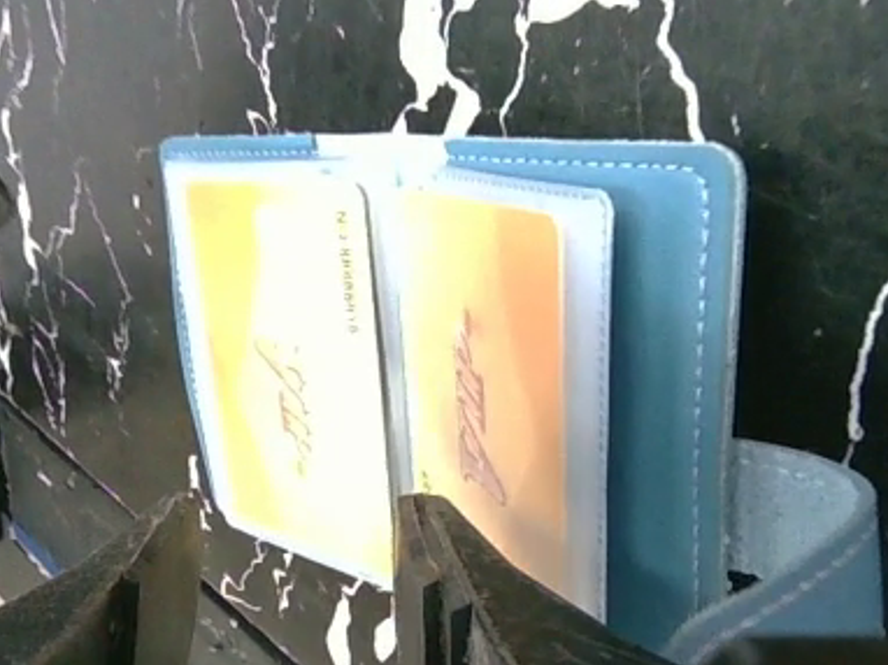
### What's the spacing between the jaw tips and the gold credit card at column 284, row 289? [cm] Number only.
6.0

